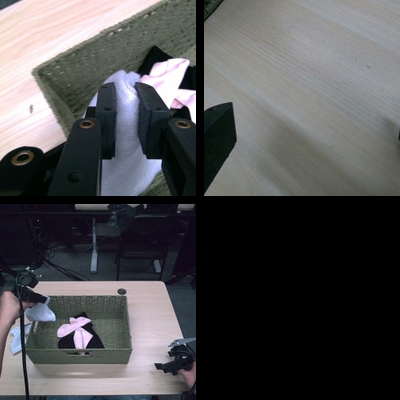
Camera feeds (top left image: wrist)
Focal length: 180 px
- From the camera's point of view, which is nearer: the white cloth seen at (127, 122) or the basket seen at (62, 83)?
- The white cloth
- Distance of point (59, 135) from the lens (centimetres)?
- 31.1 centimetres
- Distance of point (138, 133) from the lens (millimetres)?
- 99 millimetres
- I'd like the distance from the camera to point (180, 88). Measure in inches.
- 11.4 inches
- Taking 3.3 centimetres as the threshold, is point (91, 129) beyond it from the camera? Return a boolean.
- True
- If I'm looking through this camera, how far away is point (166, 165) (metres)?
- 0.075 metres
